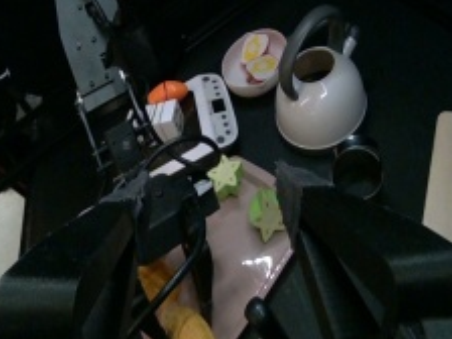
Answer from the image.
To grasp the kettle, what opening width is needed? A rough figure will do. 11 centimeters
